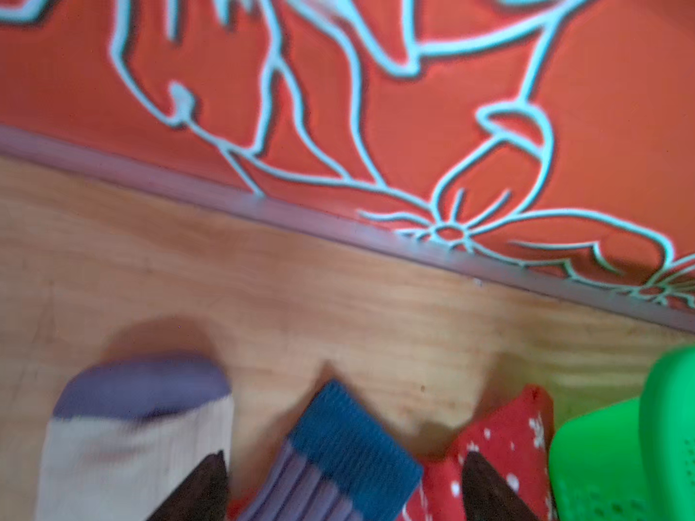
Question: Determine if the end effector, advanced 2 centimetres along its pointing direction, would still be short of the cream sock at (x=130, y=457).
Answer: Yes.

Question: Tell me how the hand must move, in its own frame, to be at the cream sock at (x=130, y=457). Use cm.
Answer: 10.2 centimetres left; 5.5 centimetres down; 4.5 centimetres forward.

